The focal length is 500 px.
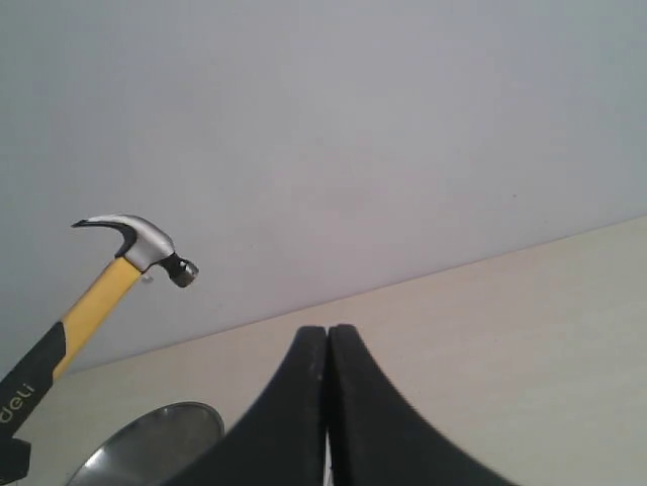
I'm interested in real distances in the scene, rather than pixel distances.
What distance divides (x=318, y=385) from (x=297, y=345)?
1.6cm

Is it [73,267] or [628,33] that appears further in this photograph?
[73,267]

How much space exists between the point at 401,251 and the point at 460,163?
148mm

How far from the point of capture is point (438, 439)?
72mm

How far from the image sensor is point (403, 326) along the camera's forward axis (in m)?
0.629

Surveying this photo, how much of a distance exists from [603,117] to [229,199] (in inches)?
18.72

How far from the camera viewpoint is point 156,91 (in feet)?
2.064

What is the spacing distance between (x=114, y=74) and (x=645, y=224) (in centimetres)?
68.5

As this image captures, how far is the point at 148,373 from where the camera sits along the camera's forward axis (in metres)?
0.776

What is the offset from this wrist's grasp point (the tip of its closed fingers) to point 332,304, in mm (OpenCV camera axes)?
(14, 86, 626)

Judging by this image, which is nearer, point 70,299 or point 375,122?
point 375,122

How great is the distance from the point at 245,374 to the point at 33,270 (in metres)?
0.388

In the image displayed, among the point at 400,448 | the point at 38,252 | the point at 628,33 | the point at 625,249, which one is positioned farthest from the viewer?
the point at 38,252

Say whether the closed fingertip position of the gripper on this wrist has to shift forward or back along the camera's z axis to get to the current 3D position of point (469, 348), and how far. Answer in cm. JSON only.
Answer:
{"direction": "forward", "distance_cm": 42.9}

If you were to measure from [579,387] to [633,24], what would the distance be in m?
0.383

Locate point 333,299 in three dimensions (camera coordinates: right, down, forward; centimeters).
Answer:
(1.7, 11.3, 75.1)

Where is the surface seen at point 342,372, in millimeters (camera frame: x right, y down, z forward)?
(4, 27, 93)

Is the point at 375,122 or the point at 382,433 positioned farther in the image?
the point at 375,122

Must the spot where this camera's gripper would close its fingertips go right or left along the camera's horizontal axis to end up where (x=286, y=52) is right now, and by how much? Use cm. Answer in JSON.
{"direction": "left", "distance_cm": 4.3}

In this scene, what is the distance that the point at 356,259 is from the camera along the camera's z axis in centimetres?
71.5

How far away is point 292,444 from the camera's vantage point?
6.9 centimetres

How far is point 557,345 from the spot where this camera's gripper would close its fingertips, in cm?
46.2

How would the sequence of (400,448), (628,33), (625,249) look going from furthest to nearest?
(625,249), (628,33), (400,448)

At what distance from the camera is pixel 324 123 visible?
624 millimetres

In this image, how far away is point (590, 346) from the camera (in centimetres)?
49.0

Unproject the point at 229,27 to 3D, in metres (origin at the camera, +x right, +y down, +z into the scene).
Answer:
(-0.107, -0.228, 0.583)

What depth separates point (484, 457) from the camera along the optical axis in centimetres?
42.8
